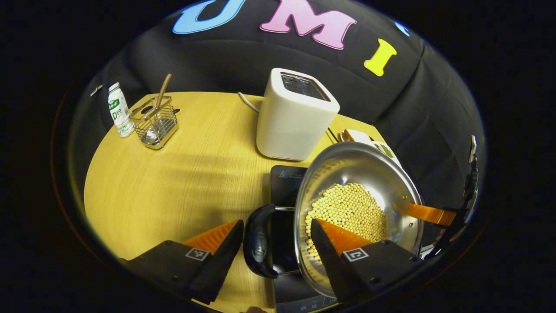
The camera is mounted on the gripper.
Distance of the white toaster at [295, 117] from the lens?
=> 213 mm.
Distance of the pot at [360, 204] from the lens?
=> 217 mm.
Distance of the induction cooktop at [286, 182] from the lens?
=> 222 mm.
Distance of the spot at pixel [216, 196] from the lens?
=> 223 mm.
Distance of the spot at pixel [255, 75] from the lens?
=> 475 mm.
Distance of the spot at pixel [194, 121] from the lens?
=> 326 mm.
